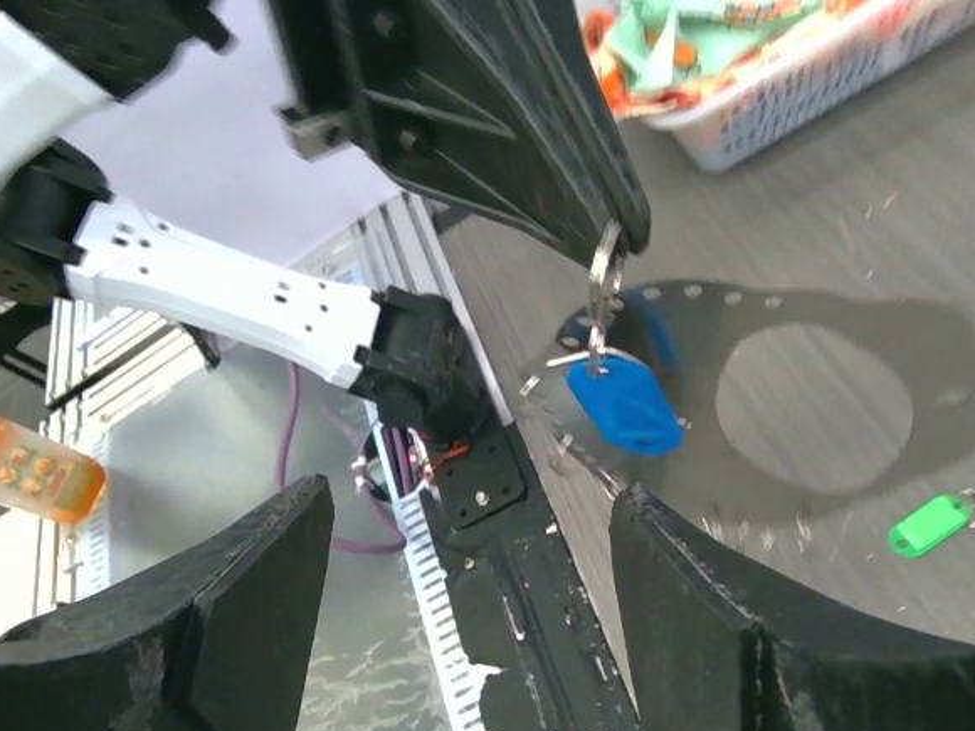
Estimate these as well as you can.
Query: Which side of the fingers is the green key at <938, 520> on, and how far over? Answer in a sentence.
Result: I'd say 0.280 m to the right.
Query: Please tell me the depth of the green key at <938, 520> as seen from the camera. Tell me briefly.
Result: Estimated at 0.436 m.
